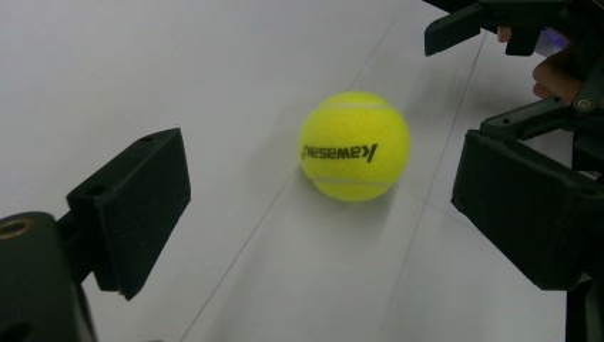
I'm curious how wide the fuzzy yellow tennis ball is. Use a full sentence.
In reality, the fuzzy yellow tennis ball is 6.2cm wide.

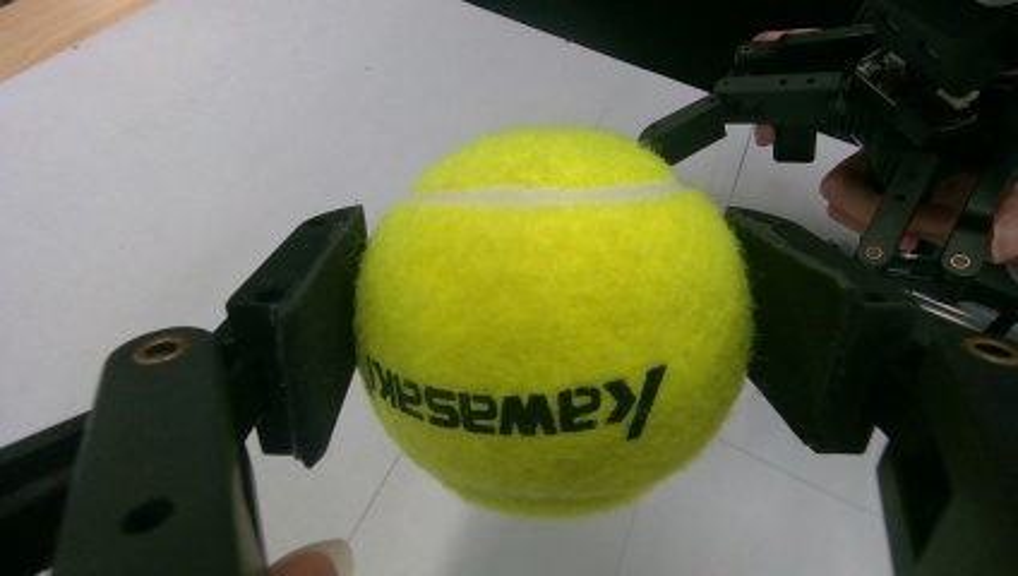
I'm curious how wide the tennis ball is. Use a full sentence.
In reality, the tennis ball is 6.5cm wide.

